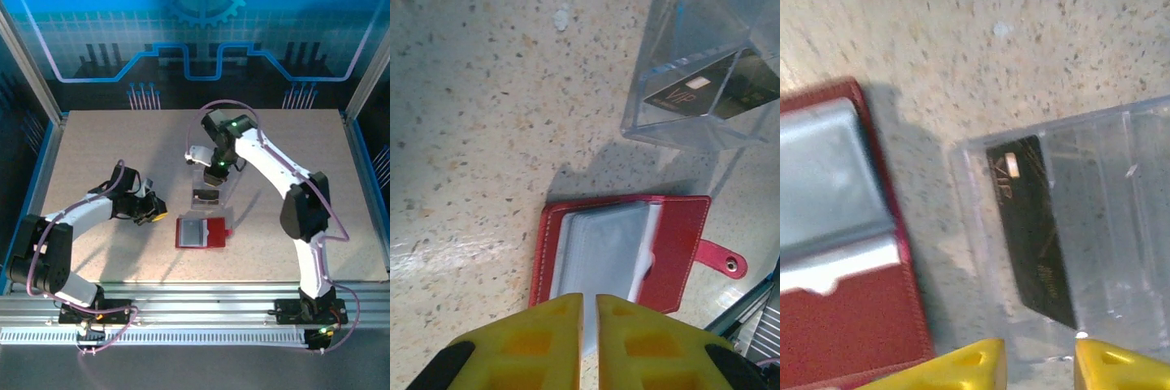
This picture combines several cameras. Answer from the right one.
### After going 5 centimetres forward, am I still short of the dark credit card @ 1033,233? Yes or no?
Yes

